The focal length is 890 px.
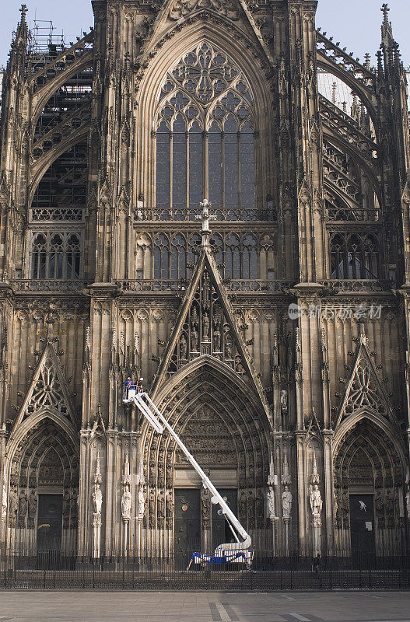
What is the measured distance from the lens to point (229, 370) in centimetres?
3884

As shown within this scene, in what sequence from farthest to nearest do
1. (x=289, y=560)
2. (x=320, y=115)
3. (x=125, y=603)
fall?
(x=320, y=115) → (x=289, y=560) → (x=125, y=603)

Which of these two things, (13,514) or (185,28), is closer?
(13,514)

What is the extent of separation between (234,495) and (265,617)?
18051 millimetres

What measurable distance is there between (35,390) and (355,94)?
71.1 ft

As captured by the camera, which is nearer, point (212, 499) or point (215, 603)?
point (215, 603)

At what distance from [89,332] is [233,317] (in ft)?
20.8

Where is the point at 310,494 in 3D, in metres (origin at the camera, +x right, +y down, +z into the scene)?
(4.34, 7.60, 36.59)

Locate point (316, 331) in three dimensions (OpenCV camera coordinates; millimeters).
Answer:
(4889, 906, 38938)

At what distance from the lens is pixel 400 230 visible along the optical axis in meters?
40.1

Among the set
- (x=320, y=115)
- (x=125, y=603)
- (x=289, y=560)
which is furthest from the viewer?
(x=320, y=115)

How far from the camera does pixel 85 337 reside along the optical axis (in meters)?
39.4

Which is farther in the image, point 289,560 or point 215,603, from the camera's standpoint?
point 289,560

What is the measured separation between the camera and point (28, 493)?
3884 centimetres

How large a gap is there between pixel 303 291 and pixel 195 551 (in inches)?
480

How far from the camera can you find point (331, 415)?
1516 inches

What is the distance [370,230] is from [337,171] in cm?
502

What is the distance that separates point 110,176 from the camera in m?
40.9

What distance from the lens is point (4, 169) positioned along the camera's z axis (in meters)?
40.9

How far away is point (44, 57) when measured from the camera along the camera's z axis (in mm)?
49781

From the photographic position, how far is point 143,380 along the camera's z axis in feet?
128

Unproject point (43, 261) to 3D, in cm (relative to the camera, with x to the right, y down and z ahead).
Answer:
(-759, -233, 4175)

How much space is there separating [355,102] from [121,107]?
2102 cm
